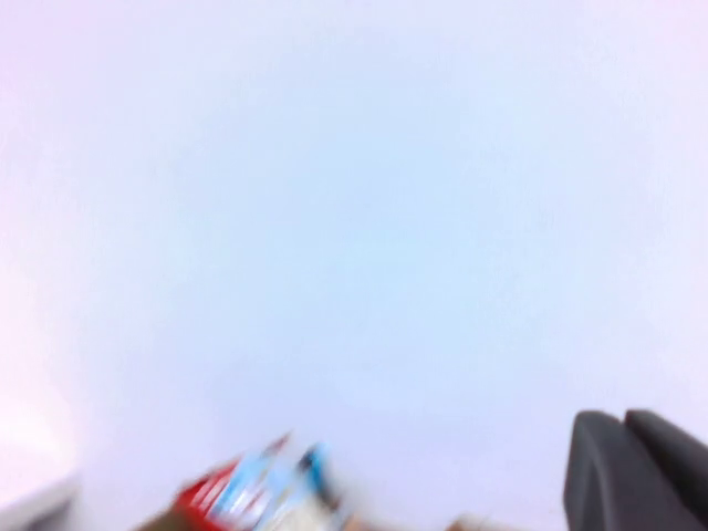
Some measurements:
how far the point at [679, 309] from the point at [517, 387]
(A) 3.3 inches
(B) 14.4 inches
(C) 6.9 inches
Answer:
(C)
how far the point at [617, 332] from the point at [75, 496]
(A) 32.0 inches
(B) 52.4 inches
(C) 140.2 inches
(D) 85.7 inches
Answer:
(A)
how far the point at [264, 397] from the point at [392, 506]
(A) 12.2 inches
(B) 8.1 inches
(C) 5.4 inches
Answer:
(B)
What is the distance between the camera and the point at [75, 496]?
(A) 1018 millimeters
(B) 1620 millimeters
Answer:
(A)
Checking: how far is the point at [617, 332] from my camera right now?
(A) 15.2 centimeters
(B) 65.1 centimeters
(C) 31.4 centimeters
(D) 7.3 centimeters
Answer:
(B)
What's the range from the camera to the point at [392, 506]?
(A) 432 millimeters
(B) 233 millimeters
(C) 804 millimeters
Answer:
(C)
